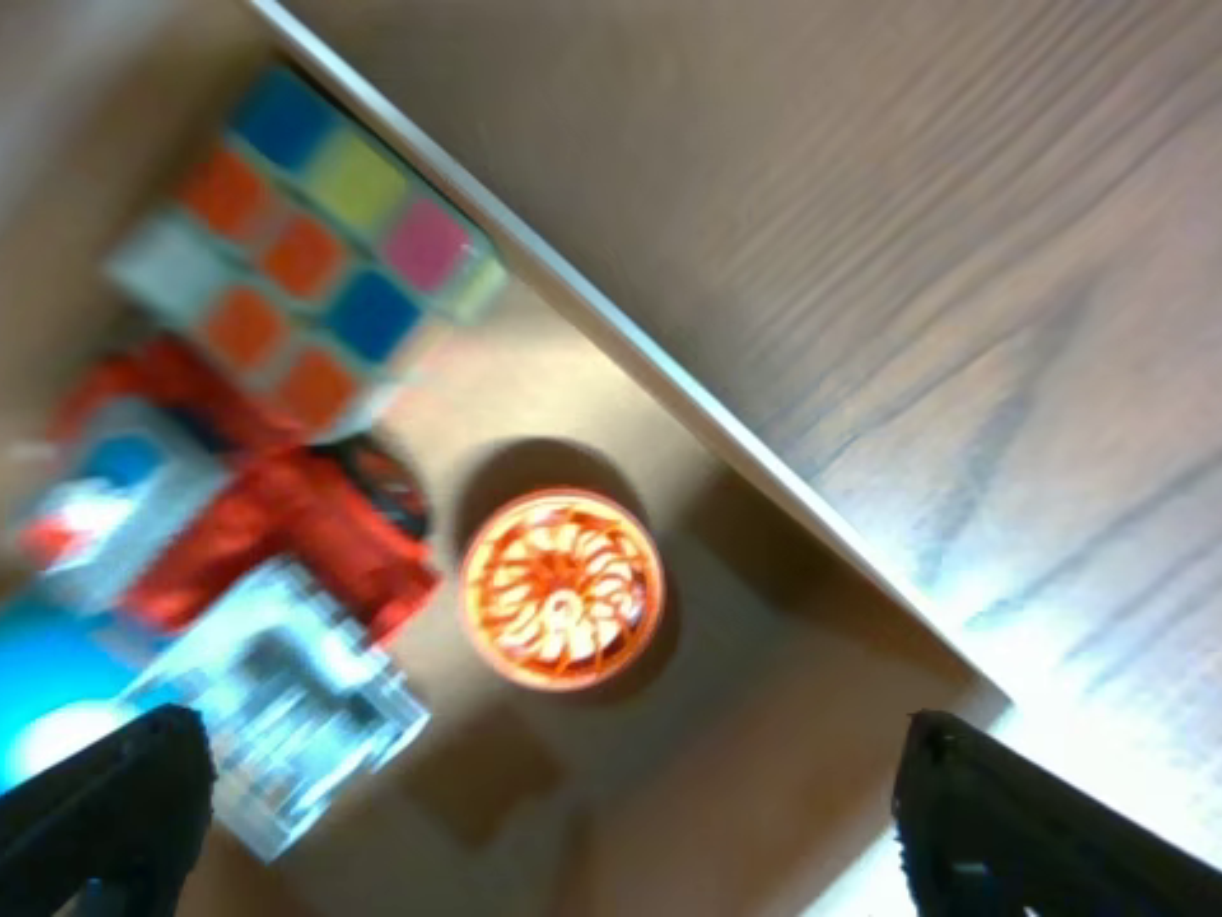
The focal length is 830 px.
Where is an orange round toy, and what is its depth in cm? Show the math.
Position in the image: (563, 594)
Opposite edges: (490, 518), (635, 664)
Size in the image = √((635 − 490)² + (664 − 518)²) = 206 px
True size ≈ 5.3 cm
Depth = focal length × true size ÷ size in the image = 830 × 5.3 ÷ 206 = 21.4 cm
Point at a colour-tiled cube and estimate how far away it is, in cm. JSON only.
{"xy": [301, 230], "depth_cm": 16.6}
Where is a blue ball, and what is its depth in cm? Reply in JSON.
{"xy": [14, 709], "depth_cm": 18.1}
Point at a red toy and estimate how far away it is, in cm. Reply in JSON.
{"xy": [268, 523], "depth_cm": 17.1}
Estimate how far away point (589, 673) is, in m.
0.215
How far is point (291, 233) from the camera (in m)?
0.166
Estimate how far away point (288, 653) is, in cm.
15.8
